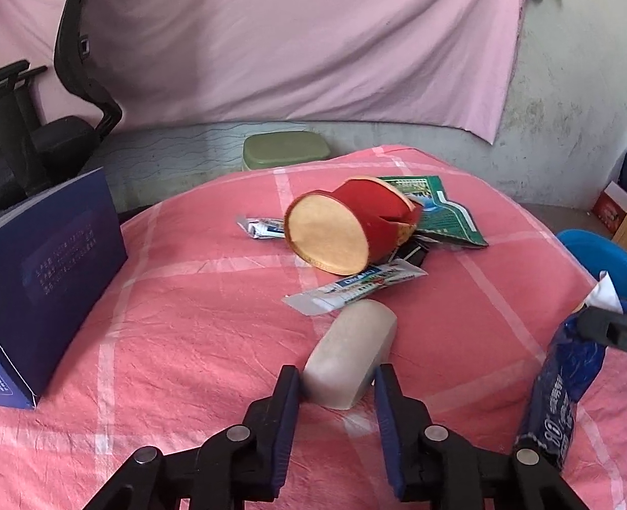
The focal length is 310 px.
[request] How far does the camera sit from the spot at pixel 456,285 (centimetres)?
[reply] 16.3 centimetres
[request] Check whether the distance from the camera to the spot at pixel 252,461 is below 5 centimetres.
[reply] no
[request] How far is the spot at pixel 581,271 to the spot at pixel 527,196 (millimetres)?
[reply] 1459 millimetres
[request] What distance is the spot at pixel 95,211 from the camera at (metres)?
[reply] 0.161 metres
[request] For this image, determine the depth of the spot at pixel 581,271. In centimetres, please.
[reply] 17.4 centimetres
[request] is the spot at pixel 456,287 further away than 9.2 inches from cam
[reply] no
